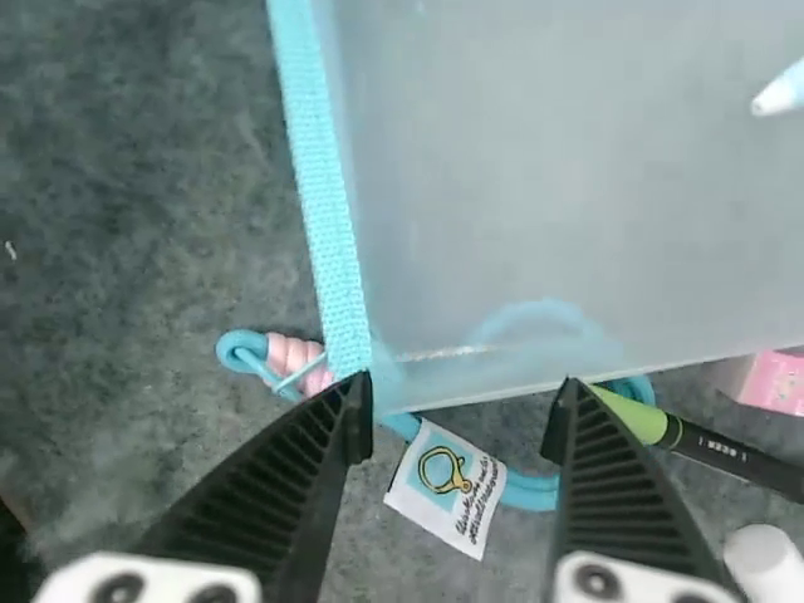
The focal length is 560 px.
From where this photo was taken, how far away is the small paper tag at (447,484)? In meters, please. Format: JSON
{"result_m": 0.170}
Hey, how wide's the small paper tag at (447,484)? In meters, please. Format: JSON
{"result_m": 0.033}
